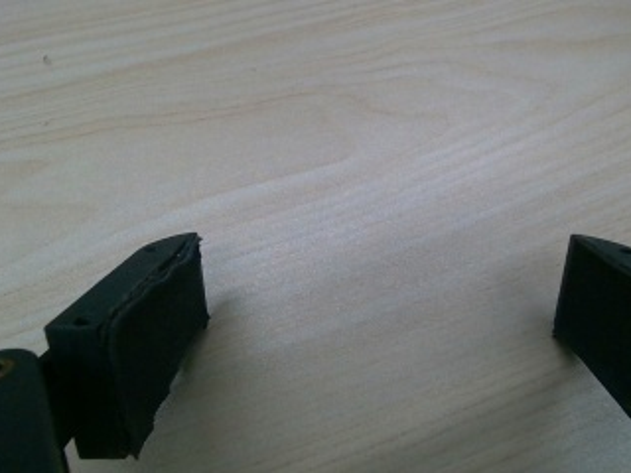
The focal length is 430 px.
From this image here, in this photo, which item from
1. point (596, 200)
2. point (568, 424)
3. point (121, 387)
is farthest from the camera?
point (596, 200)

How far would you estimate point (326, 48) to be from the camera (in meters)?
0.14

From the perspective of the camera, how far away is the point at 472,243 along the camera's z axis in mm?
108

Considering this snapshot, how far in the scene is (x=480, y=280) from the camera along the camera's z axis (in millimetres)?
103

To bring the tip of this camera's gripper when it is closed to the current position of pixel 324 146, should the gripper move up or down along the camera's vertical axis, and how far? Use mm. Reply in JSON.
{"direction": "up", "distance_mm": 34}

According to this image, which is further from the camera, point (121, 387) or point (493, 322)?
point (493, 322)

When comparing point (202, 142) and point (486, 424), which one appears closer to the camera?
point (486, 424)

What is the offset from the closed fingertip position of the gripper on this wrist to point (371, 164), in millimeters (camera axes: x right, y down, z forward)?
(-1, -28, 8)

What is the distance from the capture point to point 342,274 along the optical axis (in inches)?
4.18

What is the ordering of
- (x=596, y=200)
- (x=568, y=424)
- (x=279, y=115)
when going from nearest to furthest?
(x=568, y=424) → (x=596, y=200) → (x=279, y=115)

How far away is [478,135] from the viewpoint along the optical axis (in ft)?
0.41

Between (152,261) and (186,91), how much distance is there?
0.08 m

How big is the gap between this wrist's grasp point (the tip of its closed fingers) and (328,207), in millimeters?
21

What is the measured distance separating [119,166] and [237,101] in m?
0.04

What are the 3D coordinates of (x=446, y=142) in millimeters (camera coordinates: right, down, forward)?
(38, -27, 123)

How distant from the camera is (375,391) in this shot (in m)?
0.09

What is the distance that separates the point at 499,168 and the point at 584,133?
3.1cm

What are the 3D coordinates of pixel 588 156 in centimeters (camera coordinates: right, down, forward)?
(7.9, -2.3, 11.8)

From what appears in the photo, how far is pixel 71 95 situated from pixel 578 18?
17.5 centimetres

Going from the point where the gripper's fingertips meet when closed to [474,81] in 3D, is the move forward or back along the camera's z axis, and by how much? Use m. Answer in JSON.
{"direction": "forward", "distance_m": 0.021}

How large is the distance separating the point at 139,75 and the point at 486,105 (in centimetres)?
11.2

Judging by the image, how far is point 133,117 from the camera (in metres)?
0.14

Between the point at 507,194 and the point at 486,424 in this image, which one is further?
the point at 507,194

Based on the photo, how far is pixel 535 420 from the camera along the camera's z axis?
0.09m

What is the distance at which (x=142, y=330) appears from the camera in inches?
2.71

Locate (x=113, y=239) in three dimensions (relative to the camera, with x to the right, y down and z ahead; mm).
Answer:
(-53, 1, 115)

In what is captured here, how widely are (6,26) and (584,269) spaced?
0.20 m
